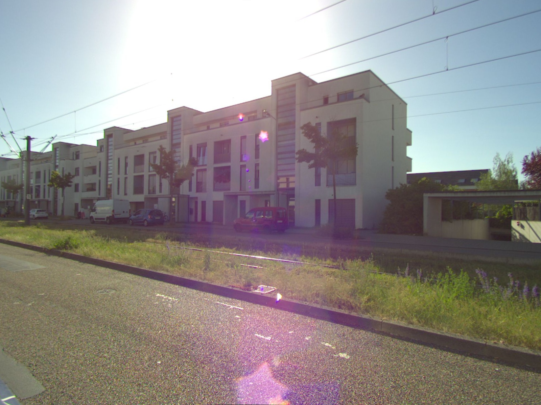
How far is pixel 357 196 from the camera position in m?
26.2

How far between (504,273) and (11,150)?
32100 millimetres

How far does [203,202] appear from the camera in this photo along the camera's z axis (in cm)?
3629

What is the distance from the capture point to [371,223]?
89.7 feet

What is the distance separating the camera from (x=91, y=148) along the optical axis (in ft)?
190

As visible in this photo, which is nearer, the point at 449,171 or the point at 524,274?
the point at 524,274

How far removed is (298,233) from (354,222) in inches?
231

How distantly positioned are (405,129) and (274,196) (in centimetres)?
1585

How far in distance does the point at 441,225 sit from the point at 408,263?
571 inches

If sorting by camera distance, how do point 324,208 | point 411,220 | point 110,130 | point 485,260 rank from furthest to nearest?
point 110,130, point 324,208, point 411,220, point 485,260

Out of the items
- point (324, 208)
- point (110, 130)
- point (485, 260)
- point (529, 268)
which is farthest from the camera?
point (110, 130)

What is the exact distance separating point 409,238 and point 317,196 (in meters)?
9.95

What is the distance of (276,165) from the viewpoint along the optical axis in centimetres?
3102

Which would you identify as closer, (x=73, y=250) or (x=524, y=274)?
(x=524, y=274)

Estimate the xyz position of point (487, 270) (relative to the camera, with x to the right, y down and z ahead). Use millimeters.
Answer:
(5215, 1600, 8497)

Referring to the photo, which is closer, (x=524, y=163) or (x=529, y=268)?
(x=529, y=268)

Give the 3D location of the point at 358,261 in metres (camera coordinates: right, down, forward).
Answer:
(2.51, 1.63, 9.86)

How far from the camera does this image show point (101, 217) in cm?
3388

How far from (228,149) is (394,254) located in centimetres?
2690

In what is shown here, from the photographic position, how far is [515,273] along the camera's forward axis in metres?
8.46

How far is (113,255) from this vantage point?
8493mm

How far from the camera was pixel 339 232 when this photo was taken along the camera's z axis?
19019mm

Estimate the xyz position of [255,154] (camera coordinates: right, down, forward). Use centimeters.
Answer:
(-142, -450, 3215)
